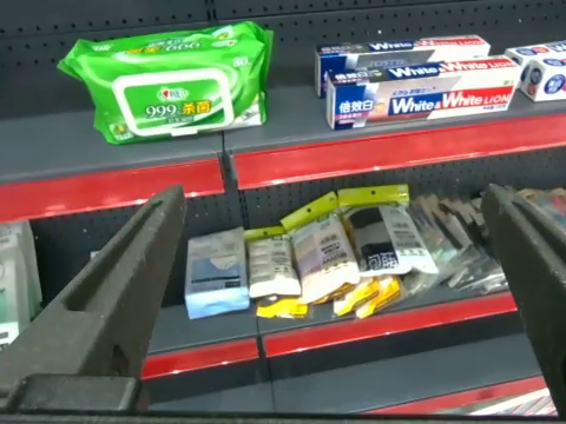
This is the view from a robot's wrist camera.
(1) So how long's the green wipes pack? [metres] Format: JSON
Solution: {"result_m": 0.180}
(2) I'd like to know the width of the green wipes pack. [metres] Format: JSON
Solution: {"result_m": 0.107}
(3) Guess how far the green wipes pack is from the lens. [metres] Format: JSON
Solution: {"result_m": 0.385}
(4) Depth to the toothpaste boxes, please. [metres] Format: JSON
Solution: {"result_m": 0.429}
